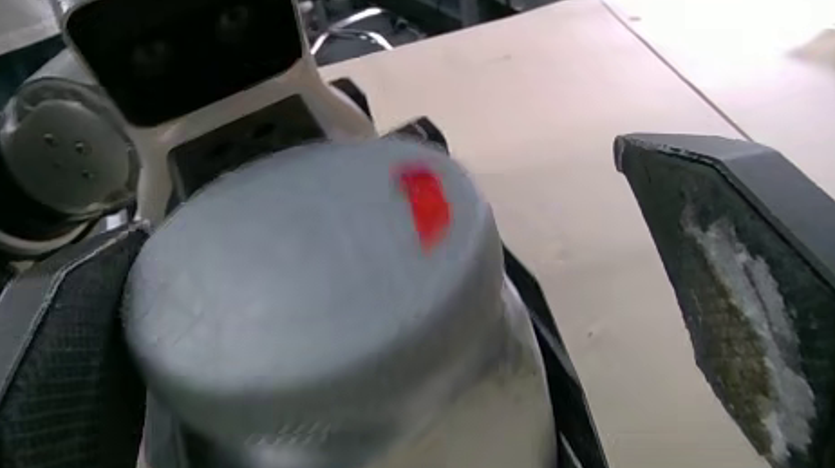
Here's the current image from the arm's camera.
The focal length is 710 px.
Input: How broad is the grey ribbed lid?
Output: about 46 mm
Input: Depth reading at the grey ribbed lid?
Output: about 82 mm
